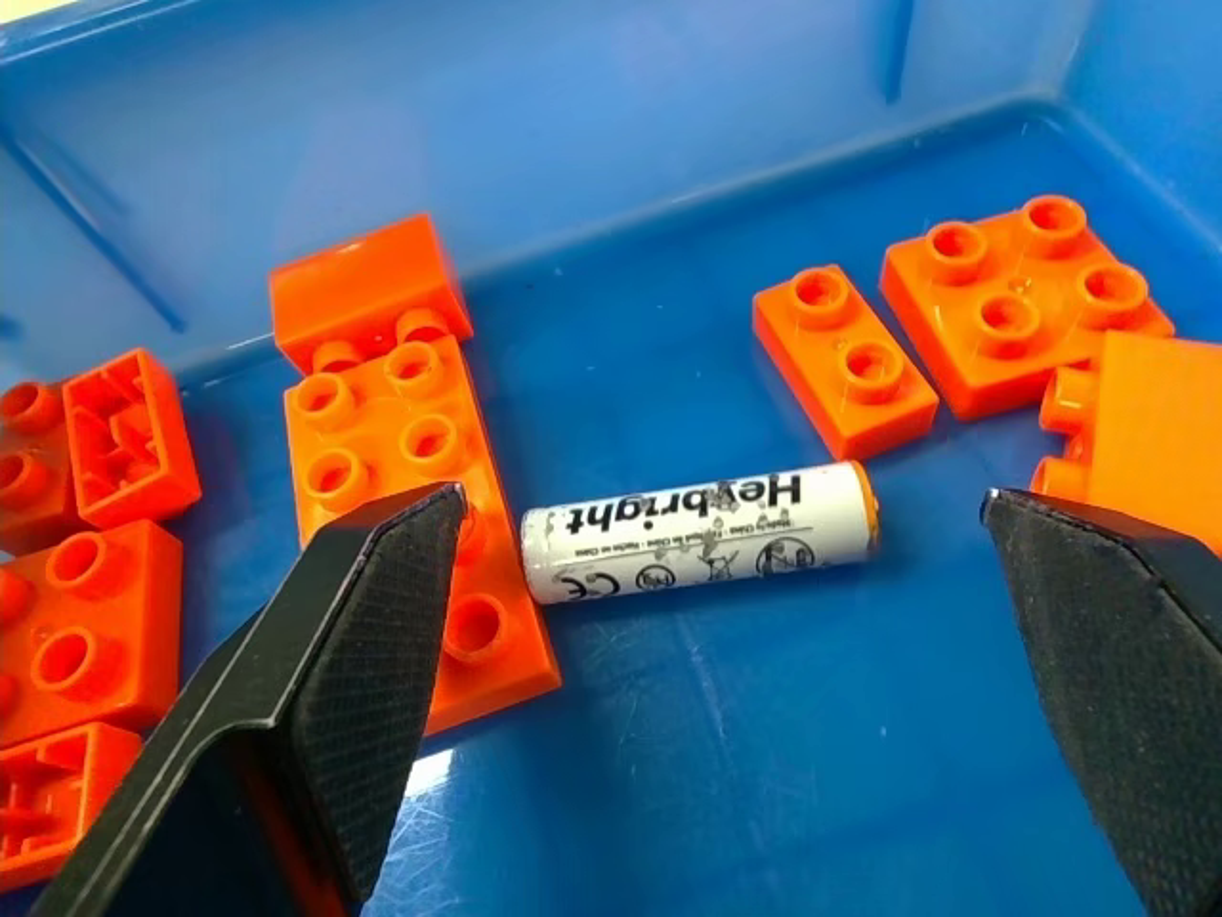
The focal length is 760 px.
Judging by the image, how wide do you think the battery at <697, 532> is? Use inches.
0.6 in
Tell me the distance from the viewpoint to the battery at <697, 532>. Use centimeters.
11.4 cm
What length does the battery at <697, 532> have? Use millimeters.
53 mm
